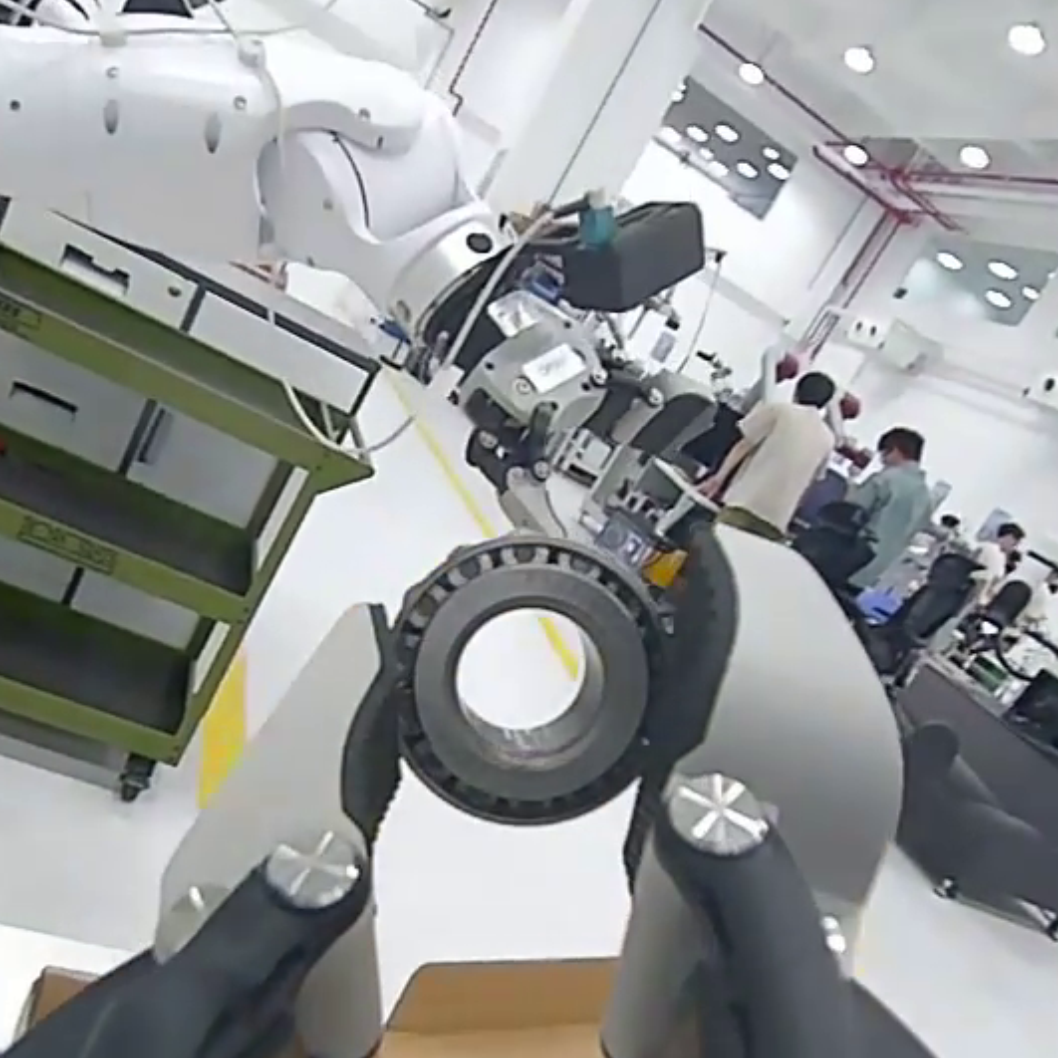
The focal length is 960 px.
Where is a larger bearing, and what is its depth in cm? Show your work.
Position in the image: (554, 770)
Edges: (529, 536), (529, 823)
Span in the image = 823 - 536 = 287 px
True span ≈ 3.7 cm
Distance = focal length × true span / span in the image = 960 × 3.7 / 287 = 12.4 cm
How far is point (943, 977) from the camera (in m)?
2.751
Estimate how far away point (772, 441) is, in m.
3.846
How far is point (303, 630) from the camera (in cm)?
248.1
